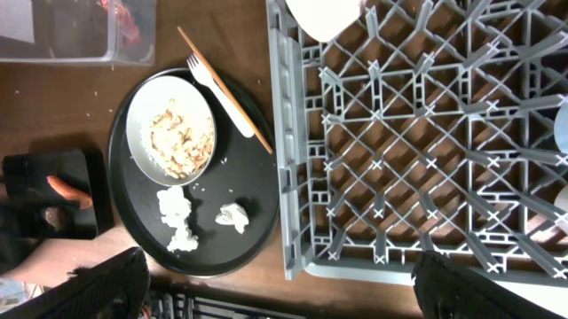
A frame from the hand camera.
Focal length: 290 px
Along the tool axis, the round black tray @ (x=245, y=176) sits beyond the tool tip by 13 inches.
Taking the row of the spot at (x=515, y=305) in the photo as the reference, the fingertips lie above it.
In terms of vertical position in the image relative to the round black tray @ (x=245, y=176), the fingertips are further down.
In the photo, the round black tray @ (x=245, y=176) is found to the left of the gripper.
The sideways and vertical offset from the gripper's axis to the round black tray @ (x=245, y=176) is 2 inches to the left and 6 inches down.
